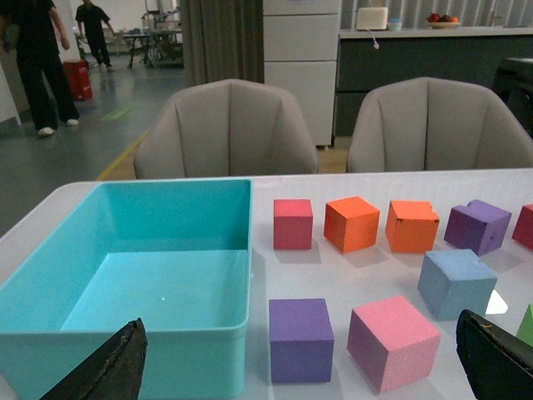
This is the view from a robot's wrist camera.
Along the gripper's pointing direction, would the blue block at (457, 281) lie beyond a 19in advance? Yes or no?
No
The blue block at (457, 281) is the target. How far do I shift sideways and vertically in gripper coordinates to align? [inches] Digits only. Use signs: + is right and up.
[+8.4, -7.3]
